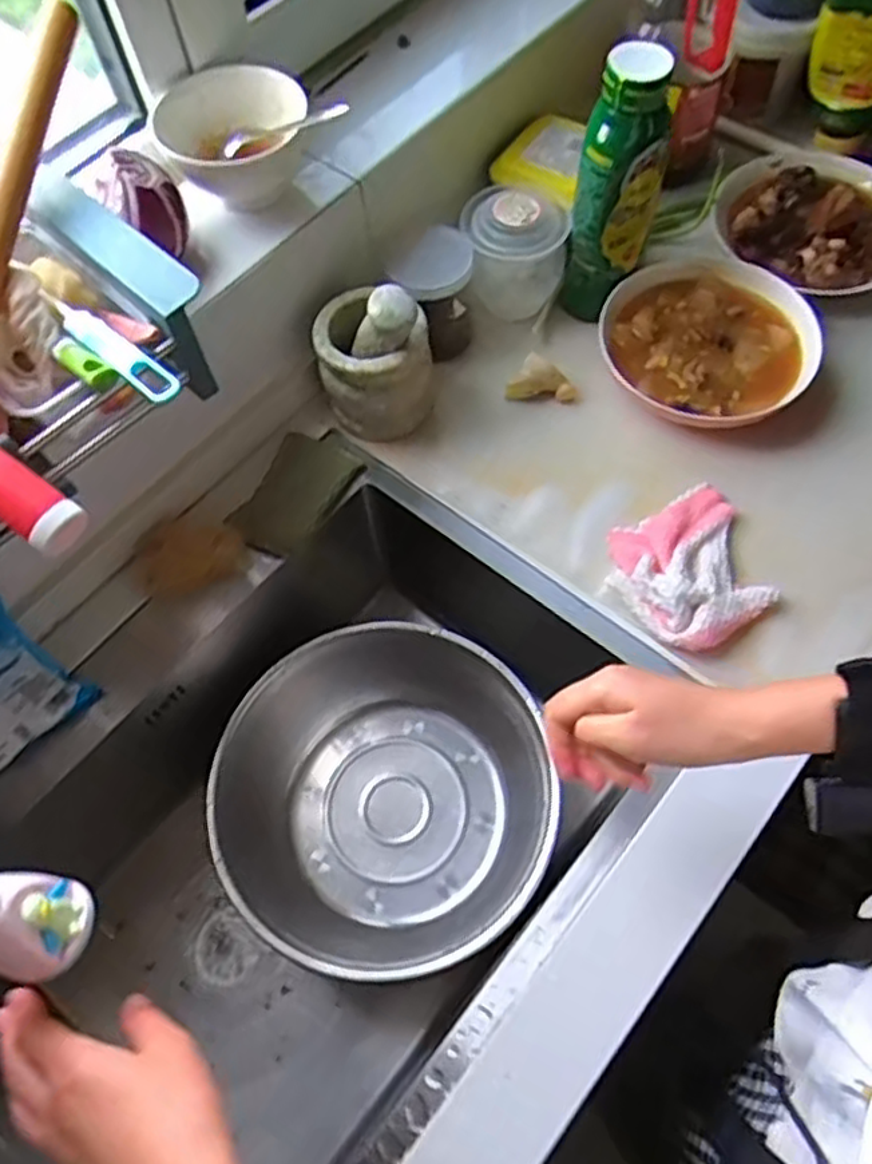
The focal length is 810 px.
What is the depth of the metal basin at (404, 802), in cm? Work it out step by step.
Edges: (386, 620), (386, 983)
Real span ≈ 34.8 cm
Span in pixels = 983 − 620 = 363 px
Depth = focal length × real span / span in pixels = 810 × 34.8 / 363 = 77.7 cm
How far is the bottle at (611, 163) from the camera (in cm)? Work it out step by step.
Edges: (645, 40), (593, 322)
Real span ≈ 27.0 cm
Span in pixels = √((645 − 593)² + (322 − 40)²) = 287 px
Depth = focal length × real span / span in pixels = 810 × 27.0 / 287 = 76.2 cm
